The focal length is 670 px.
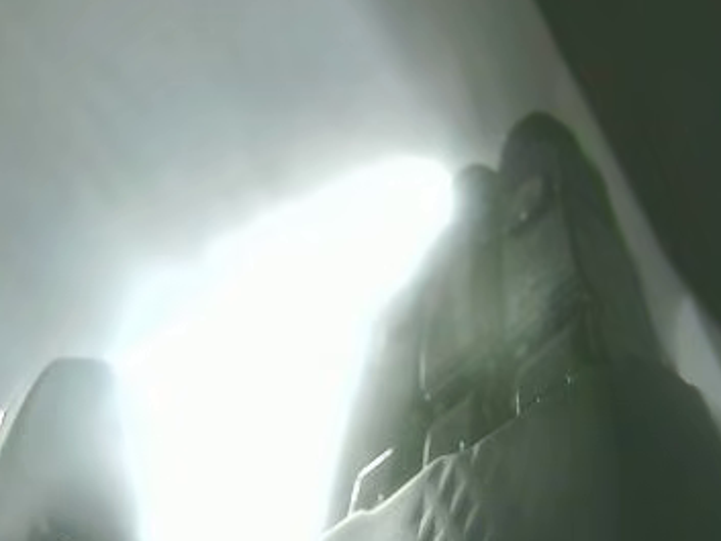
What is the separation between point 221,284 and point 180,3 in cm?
15.5

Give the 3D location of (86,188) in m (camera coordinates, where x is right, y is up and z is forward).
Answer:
(-0.168, 0.049, 0.430)

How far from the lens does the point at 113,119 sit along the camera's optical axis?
40.4 cm

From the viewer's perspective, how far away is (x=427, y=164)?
368 millimetres

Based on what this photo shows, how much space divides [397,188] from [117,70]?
0.17 metres

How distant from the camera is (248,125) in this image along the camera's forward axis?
0.38 metres

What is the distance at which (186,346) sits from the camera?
0.46m

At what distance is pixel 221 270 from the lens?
424 mm

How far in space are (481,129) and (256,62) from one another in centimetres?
12.4

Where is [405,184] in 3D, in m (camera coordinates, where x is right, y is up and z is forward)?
(0.024, 0.045, 0.375)

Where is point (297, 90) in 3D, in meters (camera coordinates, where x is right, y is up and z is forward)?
(-0.033, 0.091, 0.367)

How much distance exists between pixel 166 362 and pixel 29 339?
0.12 metres

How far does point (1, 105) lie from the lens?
0.42 metres

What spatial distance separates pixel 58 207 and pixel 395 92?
9.08 inches

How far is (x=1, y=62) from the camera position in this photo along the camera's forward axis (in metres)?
0.41

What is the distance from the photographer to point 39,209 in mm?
448

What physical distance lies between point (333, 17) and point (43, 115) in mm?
189

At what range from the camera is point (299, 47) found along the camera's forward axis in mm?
358
